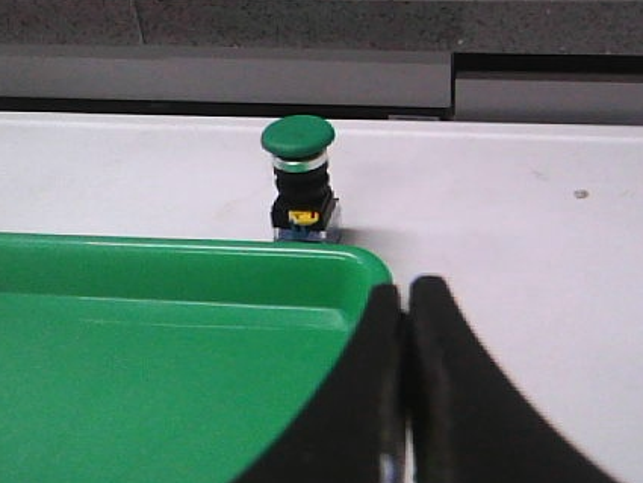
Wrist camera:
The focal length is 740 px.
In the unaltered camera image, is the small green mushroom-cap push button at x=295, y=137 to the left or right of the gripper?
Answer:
left
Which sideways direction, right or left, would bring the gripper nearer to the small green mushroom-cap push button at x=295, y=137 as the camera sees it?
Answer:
left
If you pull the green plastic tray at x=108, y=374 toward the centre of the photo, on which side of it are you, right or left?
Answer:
right
